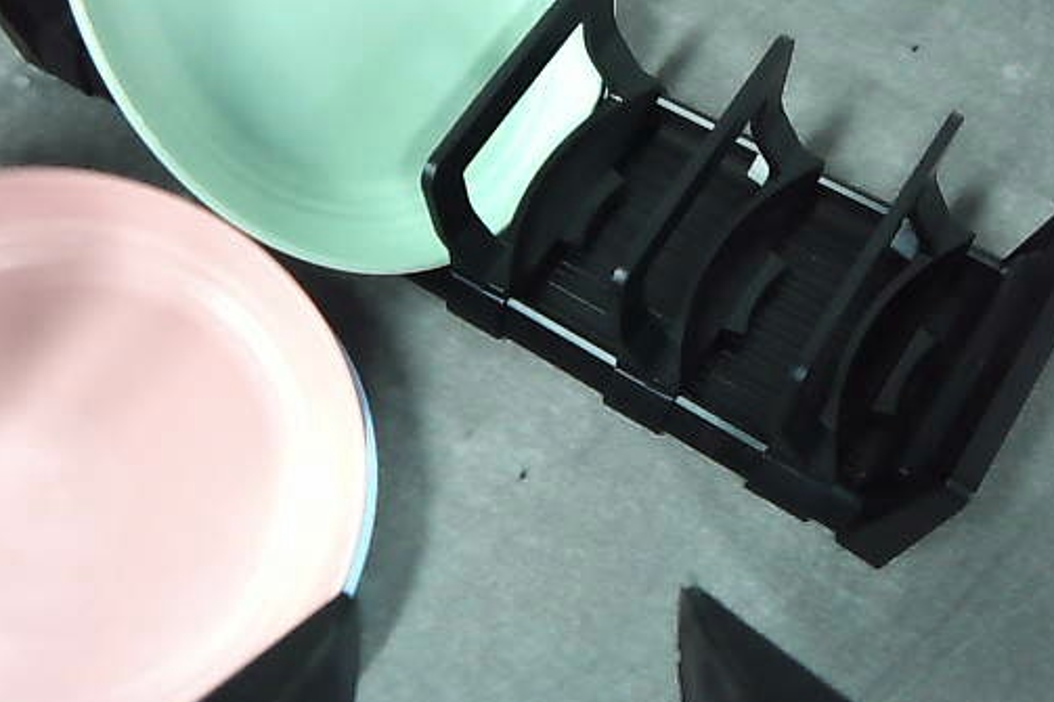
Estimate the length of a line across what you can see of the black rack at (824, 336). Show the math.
Physical span ≈ 18.0 cm
Edge pixels: (486, 84), (1034, 383)
Span in the image = sqrt((1034 - 486)^2 + (383 - 84)^2) = 624 px
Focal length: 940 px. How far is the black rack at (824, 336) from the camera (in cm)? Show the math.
Depth = focal length * physical span / span in the image = 940 * 18.0 / 624 = 27.1 cm
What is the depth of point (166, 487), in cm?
33.0
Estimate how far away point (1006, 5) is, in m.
0.390
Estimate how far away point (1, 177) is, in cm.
31.9
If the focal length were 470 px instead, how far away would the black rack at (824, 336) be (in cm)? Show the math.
Depth = focal length * physical span / span in the image = 470 * 18.0 / 624 = 13.6 cm
